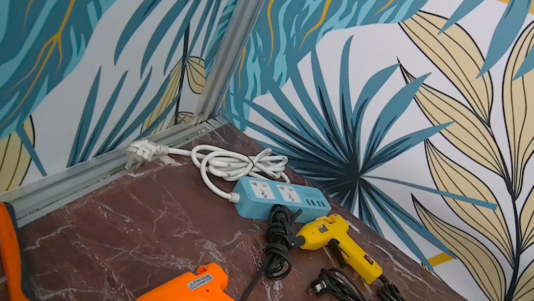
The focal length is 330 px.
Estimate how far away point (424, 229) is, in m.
0.607
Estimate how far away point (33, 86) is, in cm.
32.2
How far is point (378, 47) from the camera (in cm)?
53.4
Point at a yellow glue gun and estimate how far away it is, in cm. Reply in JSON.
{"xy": [326, 230], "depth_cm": 47.8}
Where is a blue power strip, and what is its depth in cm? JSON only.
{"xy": [260, 193], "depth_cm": 45.9}
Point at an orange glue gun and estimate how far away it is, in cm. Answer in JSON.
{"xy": [191, 295], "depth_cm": 29.9}
